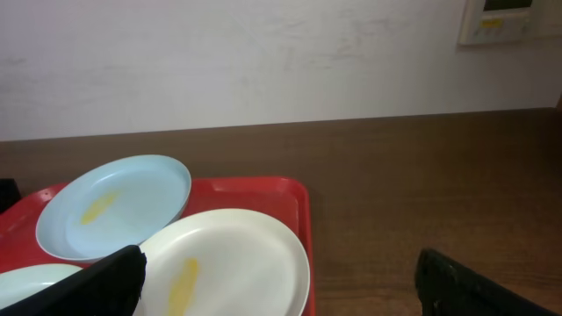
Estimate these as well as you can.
Locate a white plate and estimate the distance from the camera (cm).
<227, 262>, 30 cm
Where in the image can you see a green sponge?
Can't see any green sponge
distance from the spot at <254, 111> to the spot at <466, 104>? In cm, please. Round it.
46 cm
distance camera the spot at <320, 125>
In cm, please. Round it.
61 cm
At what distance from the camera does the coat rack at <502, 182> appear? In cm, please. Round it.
No coat rack in this image
